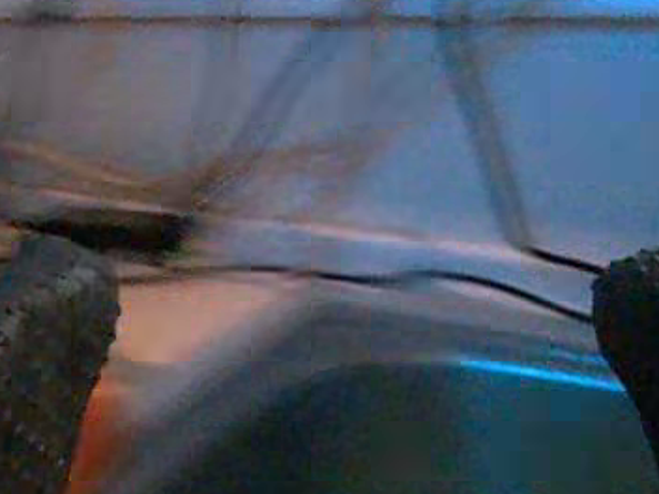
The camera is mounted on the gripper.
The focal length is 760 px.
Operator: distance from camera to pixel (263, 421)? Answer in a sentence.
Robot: Pixel (263, 421) is at a depth of 16.5in.
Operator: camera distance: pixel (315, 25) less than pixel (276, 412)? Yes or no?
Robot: No
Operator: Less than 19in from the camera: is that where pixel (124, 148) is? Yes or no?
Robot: No
